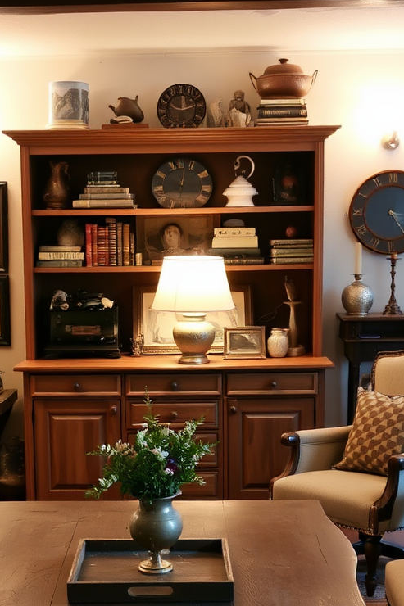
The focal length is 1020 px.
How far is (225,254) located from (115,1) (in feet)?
5.93

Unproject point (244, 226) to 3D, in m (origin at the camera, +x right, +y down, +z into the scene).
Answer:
(0.23, -0.42, 5.72)

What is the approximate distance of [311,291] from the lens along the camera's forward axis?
18.9ft

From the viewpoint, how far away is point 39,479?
5323 millimetres

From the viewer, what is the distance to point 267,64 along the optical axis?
5816 mm

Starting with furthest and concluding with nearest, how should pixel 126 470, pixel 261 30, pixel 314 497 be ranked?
pixel 261 30 → pixel 314 497 → pixel 126 470

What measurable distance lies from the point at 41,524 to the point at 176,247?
250 centimetres

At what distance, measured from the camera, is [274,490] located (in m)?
4.55

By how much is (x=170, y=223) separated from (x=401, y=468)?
2.21m

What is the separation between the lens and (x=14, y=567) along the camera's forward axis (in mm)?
3125

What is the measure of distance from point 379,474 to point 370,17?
6.89 ft

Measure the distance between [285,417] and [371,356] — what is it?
62cm

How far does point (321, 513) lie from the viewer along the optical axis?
12.4 feet

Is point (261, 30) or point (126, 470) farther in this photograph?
point (261, 30)

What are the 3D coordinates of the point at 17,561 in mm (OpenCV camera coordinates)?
(-589, 824, 3187)

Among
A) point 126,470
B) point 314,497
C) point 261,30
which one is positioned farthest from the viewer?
point 261,30

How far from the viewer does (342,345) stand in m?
5.86

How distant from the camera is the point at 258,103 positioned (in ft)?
19.1

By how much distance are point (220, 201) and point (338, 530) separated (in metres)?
2.74

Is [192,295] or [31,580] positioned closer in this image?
[31,580]

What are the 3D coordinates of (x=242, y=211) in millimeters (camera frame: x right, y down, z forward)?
(214, -484, 5582)

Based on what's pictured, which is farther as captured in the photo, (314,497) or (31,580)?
(314,497)

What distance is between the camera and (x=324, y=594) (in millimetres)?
2929
